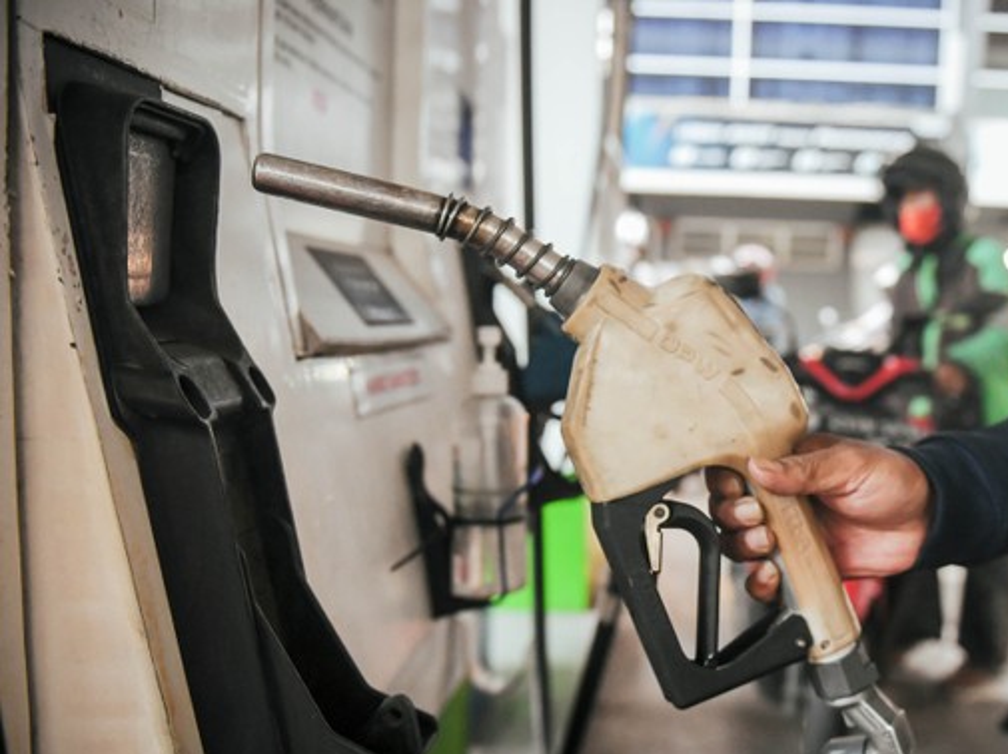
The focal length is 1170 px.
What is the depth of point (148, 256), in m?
1.10
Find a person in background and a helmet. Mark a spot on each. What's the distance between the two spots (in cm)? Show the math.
Person in background: at (965, 381), depth ≈ 350.6 cm
Helmet: at (925, 178), depth ≈ 363.1 cm
Offset across the image ≈ 64.1 cm
Depth offset = 363.1 − 350.6 = 12.5 cm
Straight-line distance = √(offset across the image² + depth offset²) = √(64.1² + 12.5²) = 65.3 cm
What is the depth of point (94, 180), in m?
0.99
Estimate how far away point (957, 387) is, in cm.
345.4
